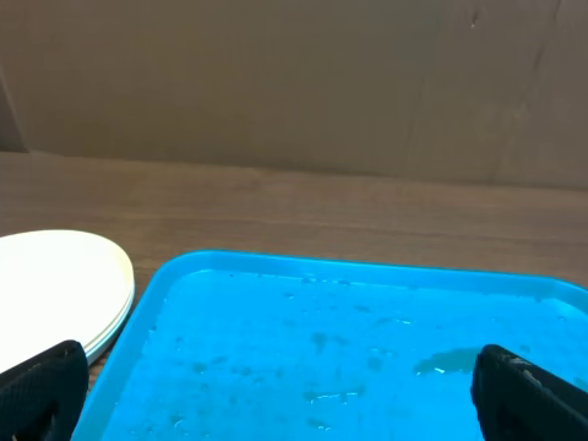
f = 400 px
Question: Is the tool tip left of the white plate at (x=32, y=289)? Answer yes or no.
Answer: No

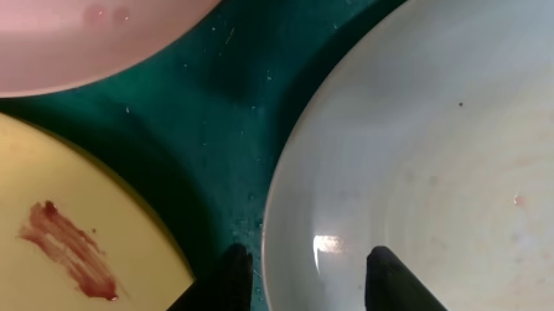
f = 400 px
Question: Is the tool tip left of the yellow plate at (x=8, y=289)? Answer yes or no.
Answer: No

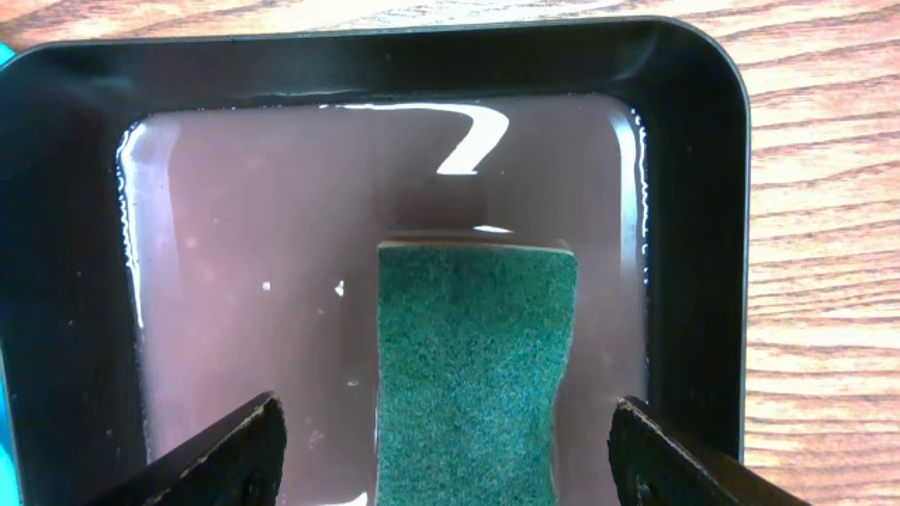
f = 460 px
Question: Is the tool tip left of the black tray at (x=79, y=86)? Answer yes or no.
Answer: No

